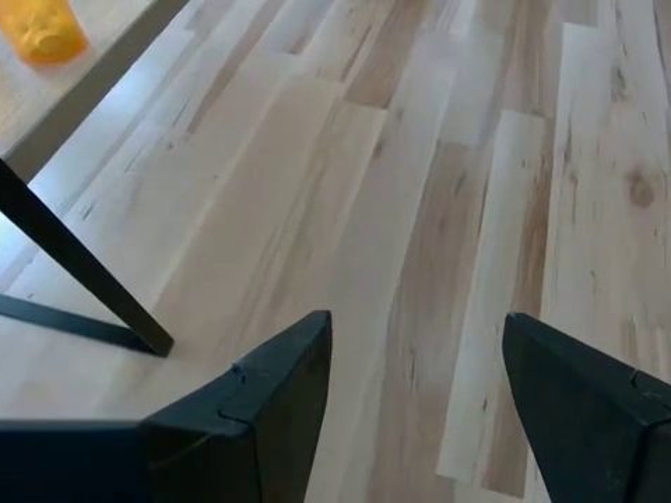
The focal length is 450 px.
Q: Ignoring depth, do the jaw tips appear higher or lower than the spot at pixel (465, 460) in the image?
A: In the image, the jaw tips appear higher than the spot at pixel (465, 460).
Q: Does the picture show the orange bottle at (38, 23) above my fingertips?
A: Yes.
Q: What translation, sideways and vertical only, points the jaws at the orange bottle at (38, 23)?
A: I'd say 4.9in to the left and 3.0in up.
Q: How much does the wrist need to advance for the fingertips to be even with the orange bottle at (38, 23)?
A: About 2.7in, forward only.
